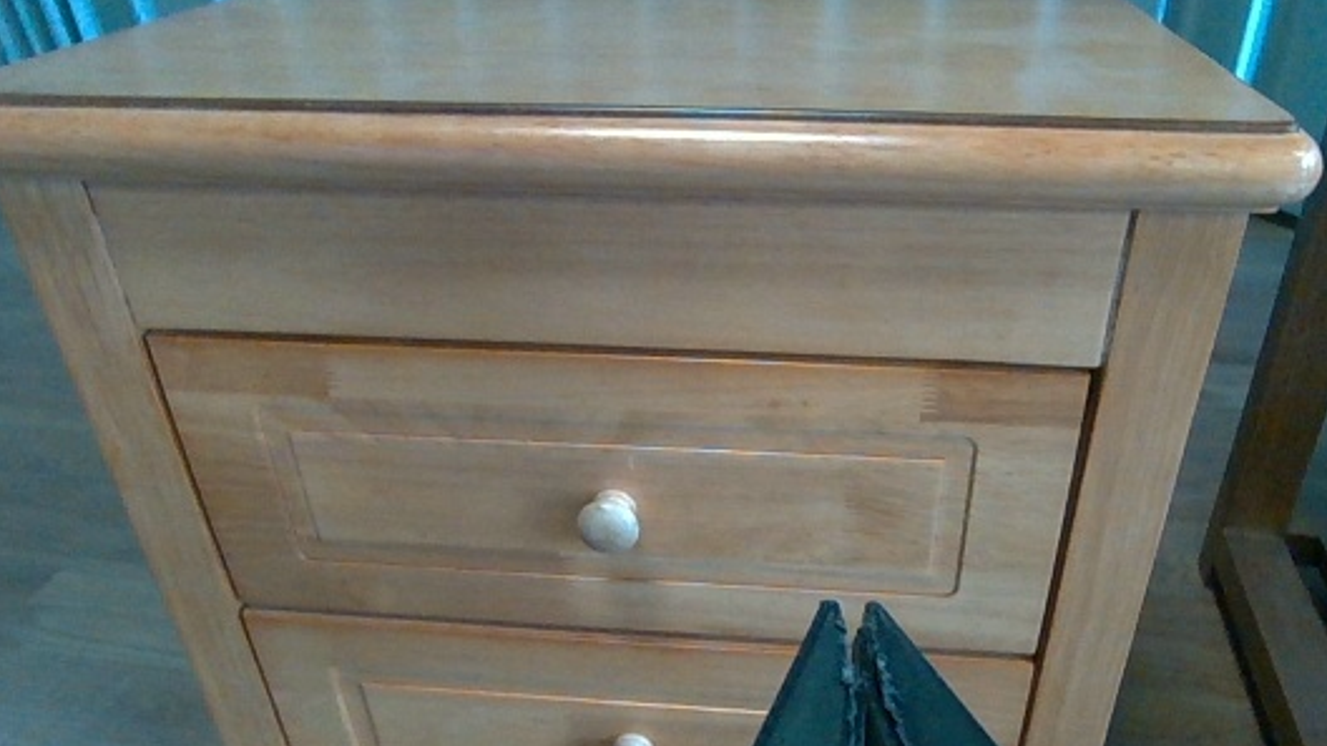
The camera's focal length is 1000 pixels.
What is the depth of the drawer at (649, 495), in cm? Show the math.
True size ≈ 37.0 cm
Edges: (193, 475), (1065, 514)
Size in the image = √((1065 - 193)² + (514 - 475)²) = 873 px
Depth = focal length × true size / size in the image = 1000 × 37.0 / 873 = 42.4 cm
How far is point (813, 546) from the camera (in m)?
0.420
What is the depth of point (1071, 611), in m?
0.427
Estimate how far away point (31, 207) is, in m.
0.369
